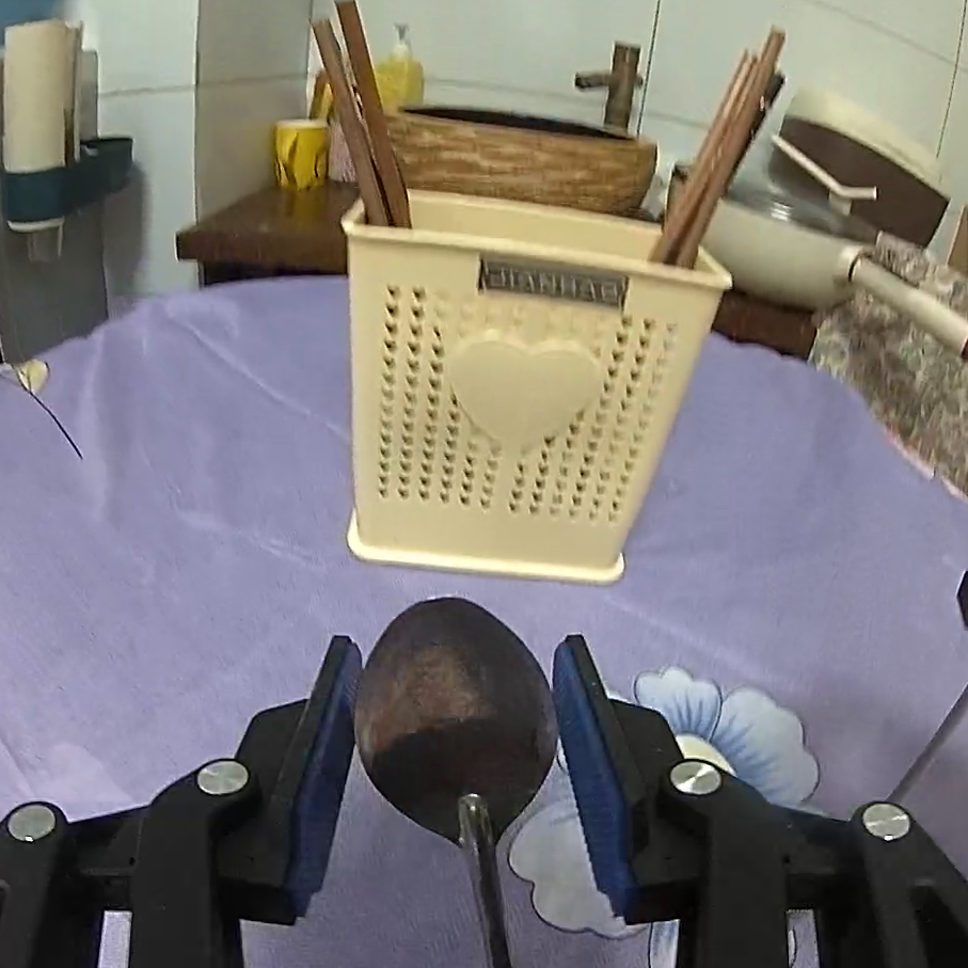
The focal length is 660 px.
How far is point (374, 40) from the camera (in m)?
0.947
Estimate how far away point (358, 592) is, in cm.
28.6
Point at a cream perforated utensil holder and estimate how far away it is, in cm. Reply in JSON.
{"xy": [522, 391], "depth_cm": 24.7}
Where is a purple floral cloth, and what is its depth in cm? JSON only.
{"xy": [114, 606], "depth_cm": 25.9}
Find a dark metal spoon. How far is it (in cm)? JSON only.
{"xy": [454, 719], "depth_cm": 10.1}
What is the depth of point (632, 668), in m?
0.265
